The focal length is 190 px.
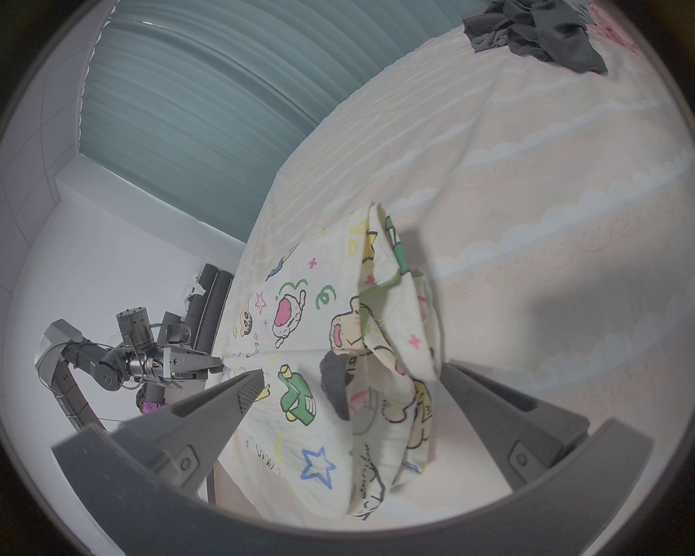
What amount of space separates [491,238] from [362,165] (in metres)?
0.23

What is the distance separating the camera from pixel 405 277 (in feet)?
0.34

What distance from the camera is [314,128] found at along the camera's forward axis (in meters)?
1.16

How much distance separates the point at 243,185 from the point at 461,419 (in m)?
2.08

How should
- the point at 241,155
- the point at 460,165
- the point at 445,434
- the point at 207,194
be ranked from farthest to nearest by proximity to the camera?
the point at 207,194, the point at 241,155, the point at 460,165, the point at 445,434

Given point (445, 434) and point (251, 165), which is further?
point (251, 165)

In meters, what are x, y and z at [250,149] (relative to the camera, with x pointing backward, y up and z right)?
(-1.264, 1.076, -0.802)

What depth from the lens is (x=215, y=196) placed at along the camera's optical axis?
160.3 cm

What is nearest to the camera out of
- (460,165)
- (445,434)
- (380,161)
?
(445,434)

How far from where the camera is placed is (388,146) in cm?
23.3

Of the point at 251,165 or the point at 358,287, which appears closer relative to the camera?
the point at 358,287

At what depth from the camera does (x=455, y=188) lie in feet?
0.42

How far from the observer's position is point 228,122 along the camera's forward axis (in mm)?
1032

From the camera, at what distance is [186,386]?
1305 millimetres

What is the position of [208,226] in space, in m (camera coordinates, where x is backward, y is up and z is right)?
(-1.859, 0.611, -1.635)

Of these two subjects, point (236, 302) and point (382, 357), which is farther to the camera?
point (236, 302)

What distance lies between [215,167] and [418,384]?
2.07 metres

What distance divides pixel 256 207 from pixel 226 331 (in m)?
1.73

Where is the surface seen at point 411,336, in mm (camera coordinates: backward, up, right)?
(-91, -30, 33)

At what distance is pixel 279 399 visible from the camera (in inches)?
4.44

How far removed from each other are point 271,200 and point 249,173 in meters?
1.12

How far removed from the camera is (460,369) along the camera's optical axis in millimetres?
76

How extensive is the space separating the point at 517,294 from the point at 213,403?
0.484ft
